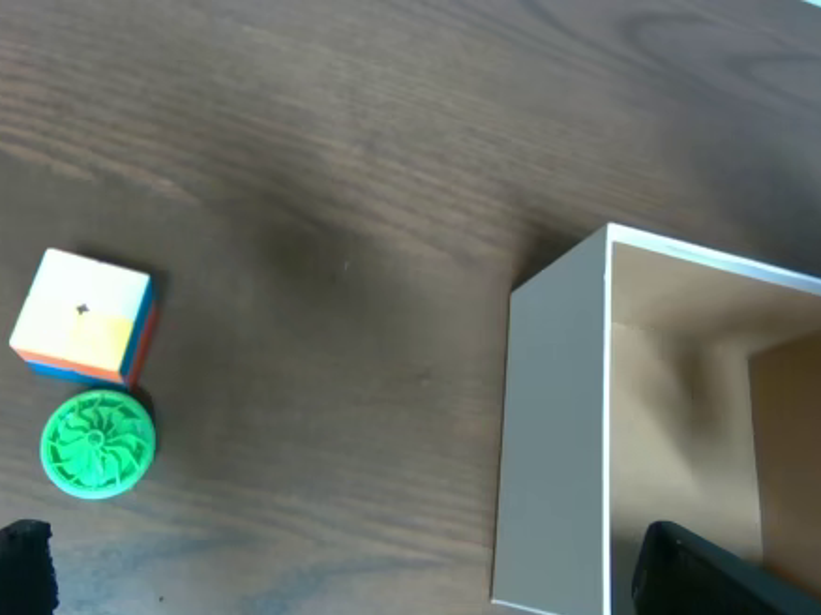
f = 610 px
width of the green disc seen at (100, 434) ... 5 cm.
